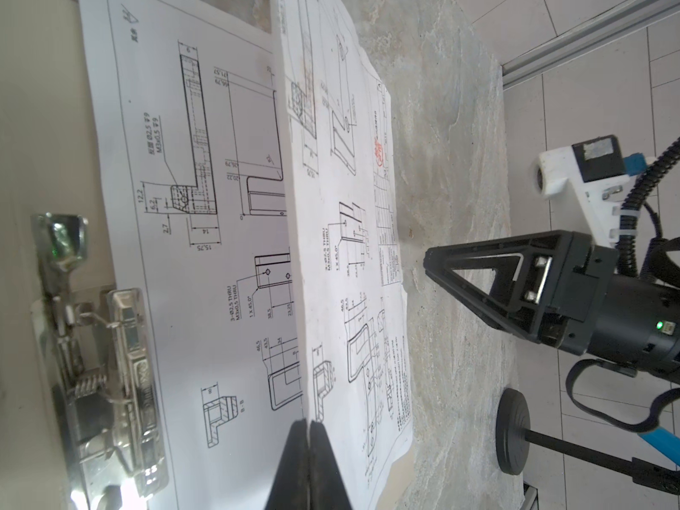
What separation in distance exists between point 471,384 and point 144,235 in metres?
0.390

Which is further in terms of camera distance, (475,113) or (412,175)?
(475,113)

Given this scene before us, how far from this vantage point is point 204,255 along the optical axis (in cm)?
13.4

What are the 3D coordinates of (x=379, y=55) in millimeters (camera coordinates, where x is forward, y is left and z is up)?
(268, -33, 166)

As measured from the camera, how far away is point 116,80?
0.368 ft

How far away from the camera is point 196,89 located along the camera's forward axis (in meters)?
0.138

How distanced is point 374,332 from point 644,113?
23.01 inches

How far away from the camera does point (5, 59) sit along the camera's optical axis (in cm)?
8.8

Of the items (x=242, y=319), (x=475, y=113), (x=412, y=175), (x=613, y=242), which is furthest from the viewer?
(x=475, y=113)

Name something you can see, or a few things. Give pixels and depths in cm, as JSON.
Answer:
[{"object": "papers", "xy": [209, 273], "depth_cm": 13.5}]

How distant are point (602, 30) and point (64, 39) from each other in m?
0.703

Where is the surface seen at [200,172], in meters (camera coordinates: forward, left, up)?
(0.135, 0.070, 0.038)

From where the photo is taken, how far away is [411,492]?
0.255 metres

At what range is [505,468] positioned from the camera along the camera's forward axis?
42.4cm

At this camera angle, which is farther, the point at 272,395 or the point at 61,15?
the point at 272,395

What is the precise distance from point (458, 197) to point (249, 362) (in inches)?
12.96

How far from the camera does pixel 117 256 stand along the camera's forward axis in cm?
10.7

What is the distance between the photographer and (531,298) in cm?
19.4
